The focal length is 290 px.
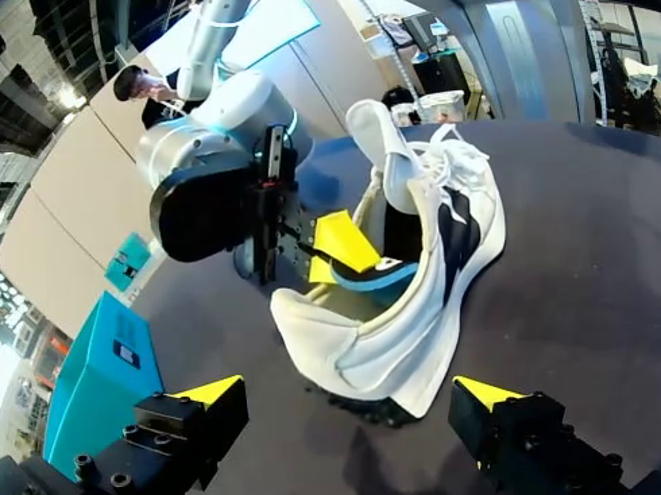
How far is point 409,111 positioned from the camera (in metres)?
2.200

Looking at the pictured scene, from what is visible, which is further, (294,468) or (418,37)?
(418,37)

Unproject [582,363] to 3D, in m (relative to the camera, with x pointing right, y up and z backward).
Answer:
(0.166, -0.073, -0.122)

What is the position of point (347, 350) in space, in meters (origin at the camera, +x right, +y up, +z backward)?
(0.008, -0.049, -0.132)

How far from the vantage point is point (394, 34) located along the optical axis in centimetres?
222.3

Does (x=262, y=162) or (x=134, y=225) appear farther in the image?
(x=134, y=225)

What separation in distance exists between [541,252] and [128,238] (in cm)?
178.9

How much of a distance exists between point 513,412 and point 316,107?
259.9 cm

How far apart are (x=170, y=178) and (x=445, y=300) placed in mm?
206

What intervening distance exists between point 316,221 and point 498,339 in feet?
0.500

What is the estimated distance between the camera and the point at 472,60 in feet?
1.940

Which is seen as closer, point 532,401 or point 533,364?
point 532,401

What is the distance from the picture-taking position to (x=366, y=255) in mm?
162

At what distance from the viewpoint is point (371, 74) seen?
8.245 ft

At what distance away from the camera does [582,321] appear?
13.9 cm

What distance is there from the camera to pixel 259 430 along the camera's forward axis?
22.4 centimetres

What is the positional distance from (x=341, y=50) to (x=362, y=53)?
248 mm

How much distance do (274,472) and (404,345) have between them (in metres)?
0.168

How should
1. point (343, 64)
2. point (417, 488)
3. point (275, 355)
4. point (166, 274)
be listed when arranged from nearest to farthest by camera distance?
point (417, 488)
point (275, 355)
point (166, 274)
point (343, 64)

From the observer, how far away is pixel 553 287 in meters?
0.170

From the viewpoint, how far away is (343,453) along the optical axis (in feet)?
0.566

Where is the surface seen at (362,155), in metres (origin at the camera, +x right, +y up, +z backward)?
(0.058, 0.175, -0.521)

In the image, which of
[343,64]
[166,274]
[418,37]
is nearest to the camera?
[166,274]
